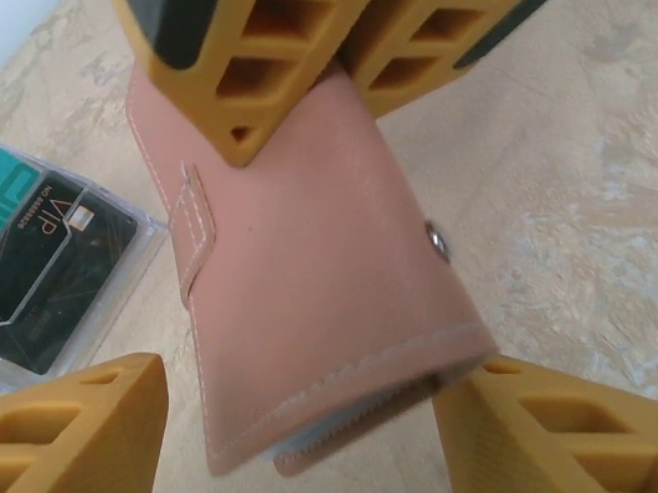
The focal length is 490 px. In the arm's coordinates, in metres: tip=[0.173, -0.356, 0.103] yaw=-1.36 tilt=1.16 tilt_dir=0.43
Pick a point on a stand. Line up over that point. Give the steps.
Stand: pixel (18, 257)
Spot straight below the gripper: (295, 368)
Offset right in the image ≈ -0.173 m
Offset up in the image ≈ 0.087 m
Image right, in the arm's axes = (cos(yaw), sin(yaw)) = (cos(-1.36), sin(-1.36)) = (0.209, -0.978)
Image up, in the arm's axes = (-sin(yaw), cos(yaw)) = (0.978, 0.209)
Move = offset right · image right + offset up · image up = -0.173 · (0.209, -0.978) + 0.087 · (0.978, 0.209) = (0.049, 0.187) m
Goal = tip + move = (0.173, -0.356) + (0.049, 0.187) = (0.222, -0.169) m
Distance to move = √(0.049² + 0.187²) = 0.193 m
Lined up to begin with (within 0.02 m)? 0.193 ≥ 0.02, so no
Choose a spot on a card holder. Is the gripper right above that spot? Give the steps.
Card holder: pixel (309, 307)
Spot straight below the gripper: (295, 368)
Offset right in the image ≈ 0.017 m
Offset up in the image ≈ -0.003 m
Image right, in the arm's axes = (cos(yaw), sin(yaw)) = (cos(-1.36), sin(-1.36)) = (0.209, -0.978)
Image up, in the arm's axes = (-sin(yaw), cos(yaw)) = (0.978, 0.209)
Move = offset right · image right + offset up · image up = 0.017 · (0.209, -0.978) + (-0.003) · (0.978, 0.209) = (0.001, -0.017) m
Goal = tip + move = (0.173, -0.356) + (0.001, -0.017) = (0.174, -0.373) m
Distance to move = √(0.001² + (-0.017)²) = 0.017 m
Lined up (within 0.02 m)? 0.017 < 0.02, so yes
